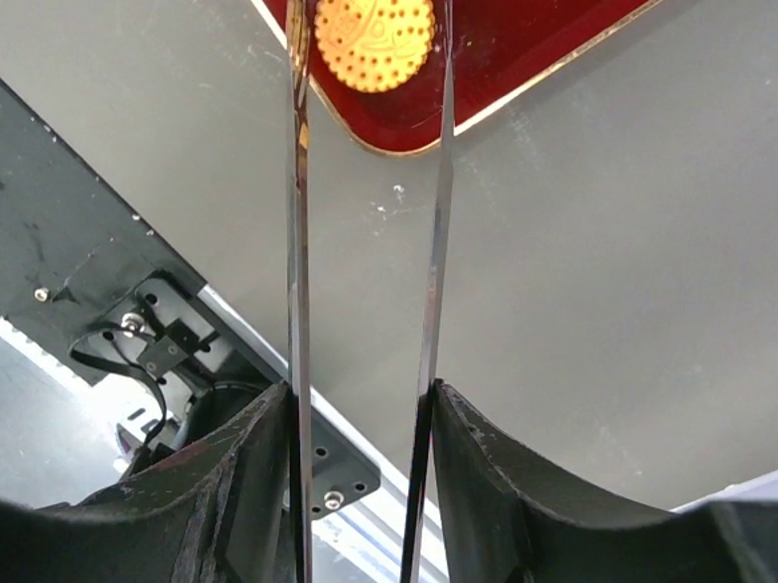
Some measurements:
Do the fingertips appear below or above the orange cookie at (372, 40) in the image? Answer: below
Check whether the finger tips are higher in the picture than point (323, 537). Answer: yes
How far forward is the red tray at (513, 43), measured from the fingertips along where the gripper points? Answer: ~14.8 cm
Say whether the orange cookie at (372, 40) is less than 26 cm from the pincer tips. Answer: yes
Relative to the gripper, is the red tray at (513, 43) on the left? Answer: no
